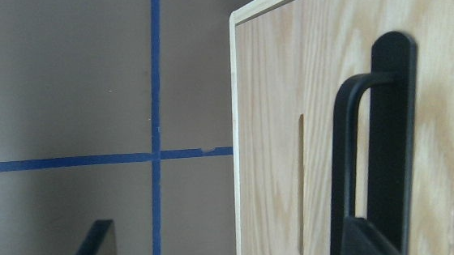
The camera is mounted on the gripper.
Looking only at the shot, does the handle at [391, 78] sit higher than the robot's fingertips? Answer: Yes.
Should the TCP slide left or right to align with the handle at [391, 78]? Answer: Right.
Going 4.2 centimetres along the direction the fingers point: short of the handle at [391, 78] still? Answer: Yes.
